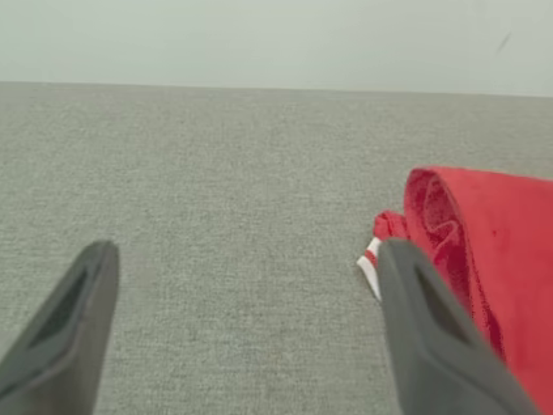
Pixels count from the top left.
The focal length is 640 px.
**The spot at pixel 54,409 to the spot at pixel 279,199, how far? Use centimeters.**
Approx. 24.3 cm.

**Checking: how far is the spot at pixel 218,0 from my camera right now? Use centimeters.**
Approx. 61.0 cm.

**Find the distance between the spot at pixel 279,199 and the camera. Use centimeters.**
Approx. 31.7 cm.

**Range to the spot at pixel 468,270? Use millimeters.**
Approx. 233 mm.

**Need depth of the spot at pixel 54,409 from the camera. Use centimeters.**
Approx. 7.7 cm.

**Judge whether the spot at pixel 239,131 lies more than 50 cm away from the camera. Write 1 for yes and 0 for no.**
0

